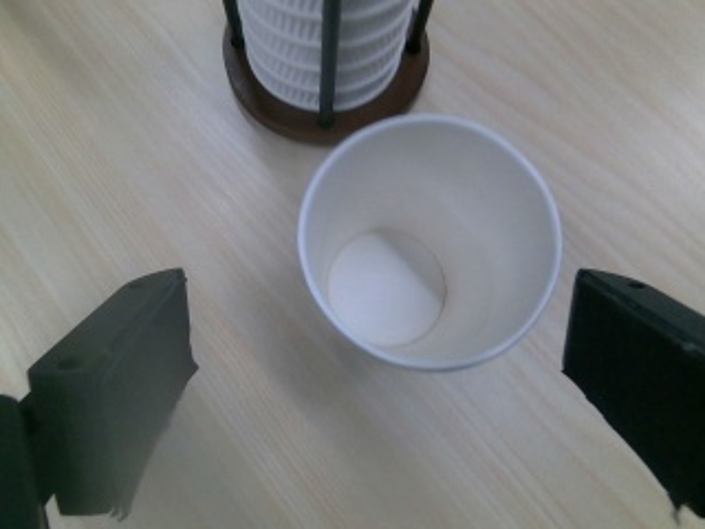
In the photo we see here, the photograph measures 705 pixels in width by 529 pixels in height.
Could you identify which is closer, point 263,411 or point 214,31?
point 263,411

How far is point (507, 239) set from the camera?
0.167 meters

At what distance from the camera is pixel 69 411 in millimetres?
62

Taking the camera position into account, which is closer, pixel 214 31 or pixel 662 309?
pixel 662 309

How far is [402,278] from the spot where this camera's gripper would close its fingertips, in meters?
0.121

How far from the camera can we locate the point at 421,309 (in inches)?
9.03

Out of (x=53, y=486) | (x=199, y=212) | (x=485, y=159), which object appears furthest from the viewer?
(x=199, y=212)

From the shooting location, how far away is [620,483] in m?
0.218

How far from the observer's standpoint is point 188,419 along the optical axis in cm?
20.8

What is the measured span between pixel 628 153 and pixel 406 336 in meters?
0.157

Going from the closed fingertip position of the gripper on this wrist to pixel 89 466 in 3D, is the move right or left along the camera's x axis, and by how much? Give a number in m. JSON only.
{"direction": "left", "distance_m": 0.040}

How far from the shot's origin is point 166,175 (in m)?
0.233

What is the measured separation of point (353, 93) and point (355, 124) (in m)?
0.016

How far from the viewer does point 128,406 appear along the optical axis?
7.0 cm

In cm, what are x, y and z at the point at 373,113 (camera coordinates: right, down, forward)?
(1.0, -7.5, 23.9)

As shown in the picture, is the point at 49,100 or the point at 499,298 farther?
the point at 49,100

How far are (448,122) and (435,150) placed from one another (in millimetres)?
15

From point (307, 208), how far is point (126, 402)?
8.4 centimetres

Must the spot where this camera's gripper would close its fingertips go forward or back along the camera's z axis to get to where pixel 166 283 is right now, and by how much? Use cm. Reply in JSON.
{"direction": "back", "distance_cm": 2.7}

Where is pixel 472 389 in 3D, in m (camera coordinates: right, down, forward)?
(0.055, 0.057, 0.223)

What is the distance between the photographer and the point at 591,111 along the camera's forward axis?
26.3 cm

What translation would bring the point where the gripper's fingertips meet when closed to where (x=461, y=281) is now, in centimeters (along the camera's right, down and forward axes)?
(4.4, 0.1, 10.1)

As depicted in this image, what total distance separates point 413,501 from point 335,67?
0.609 feet

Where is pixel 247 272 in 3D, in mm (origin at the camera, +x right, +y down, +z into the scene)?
(-50, 4, 226)

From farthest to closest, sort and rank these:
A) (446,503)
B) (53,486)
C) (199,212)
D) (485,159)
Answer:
(199,212) > (446,503) > (485,159) > (53,486)

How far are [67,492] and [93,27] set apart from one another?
26.3 centimetres

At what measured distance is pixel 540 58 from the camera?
0.269 meters
